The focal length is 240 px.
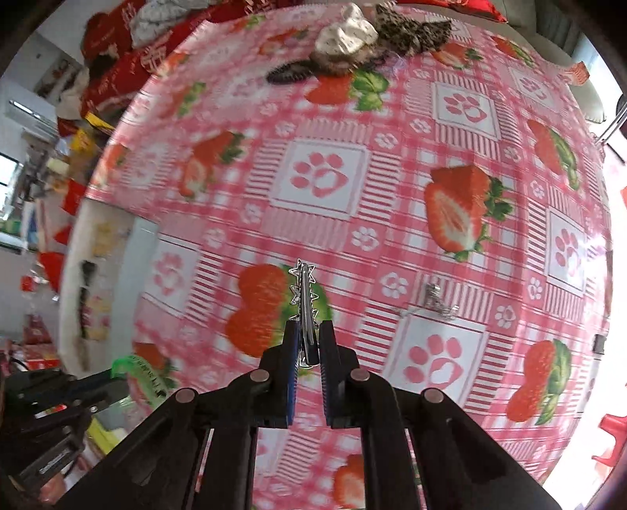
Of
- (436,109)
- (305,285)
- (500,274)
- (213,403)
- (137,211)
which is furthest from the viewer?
(137,211)

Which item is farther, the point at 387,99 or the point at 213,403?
the point at 387,99

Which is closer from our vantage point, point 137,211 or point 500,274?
point 500,274

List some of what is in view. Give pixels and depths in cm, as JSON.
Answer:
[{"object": "silver star hair clip", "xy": [304, 299], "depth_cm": 12.1}]

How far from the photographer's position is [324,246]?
0.595ft

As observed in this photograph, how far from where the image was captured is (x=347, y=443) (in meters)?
0.145

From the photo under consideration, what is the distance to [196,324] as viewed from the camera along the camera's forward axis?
0.633 ft

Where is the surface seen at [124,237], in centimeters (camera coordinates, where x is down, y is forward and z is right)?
(-2.5, 23.3, -23.3)

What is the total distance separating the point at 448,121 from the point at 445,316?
0.580ft

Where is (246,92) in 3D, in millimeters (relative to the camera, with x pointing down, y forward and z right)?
(-202, 242, -80)

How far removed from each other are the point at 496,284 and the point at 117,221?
1.369 feet

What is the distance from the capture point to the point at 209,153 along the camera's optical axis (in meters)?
0.230

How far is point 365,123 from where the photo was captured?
0.196 m

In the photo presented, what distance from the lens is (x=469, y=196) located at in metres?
0.162

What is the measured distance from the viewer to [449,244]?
0.524 feet

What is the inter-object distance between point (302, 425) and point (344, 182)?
0.197 meters

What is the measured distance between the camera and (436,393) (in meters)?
0.062

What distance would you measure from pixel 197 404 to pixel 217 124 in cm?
28.1
